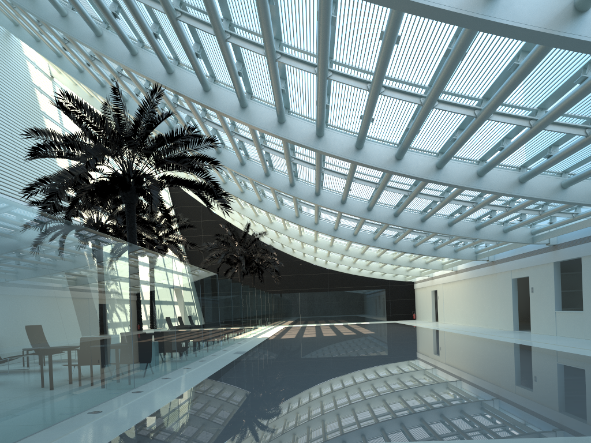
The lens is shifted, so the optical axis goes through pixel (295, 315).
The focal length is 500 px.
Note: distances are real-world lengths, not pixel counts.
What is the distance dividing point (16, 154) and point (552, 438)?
20431mm

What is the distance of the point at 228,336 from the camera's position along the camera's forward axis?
19298 millimetres

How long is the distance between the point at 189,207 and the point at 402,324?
2081 centimetres

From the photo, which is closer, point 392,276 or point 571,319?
point 571,319

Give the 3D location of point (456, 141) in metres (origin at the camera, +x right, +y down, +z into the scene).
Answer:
(3.18, -3.44, 9.97)

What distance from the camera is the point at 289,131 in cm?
1174

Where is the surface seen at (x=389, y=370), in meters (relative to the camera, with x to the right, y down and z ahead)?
(2.00, 1.16, 10.64)

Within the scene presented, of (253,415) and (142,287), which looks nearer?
(253,415)

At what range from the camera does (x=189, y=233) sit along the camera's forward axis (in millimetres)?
42945

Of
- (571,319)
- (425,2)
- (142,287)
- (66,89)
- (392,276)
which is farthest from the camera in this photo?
(392,276)

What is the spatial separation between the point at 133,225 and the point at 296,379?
236 inches

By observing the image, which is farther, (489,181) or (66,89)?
(66,89)

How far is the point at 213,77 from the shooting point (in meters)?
11.8

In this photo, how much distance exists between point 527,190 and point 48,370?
34.6ft

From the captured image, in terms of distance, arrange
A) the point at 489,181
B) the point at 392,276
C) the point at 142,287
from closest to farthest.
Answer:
the point at 142,287
the point at 489,181
the point at 392,276

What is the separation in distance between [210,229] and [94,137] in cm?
3222

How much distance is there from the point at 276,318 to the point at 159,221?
62.7 ft

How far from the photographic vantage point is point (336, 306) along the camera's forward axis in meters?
41.3

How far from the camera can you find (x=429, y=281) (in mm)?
36864

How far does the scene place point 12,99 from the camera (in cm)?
1981

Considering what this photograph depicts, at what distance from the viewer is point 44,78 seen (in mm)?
23362

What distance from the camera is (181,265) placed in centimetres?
1270

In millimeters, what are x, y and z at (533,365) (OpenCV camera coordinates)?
(4948, 1047, 10458)
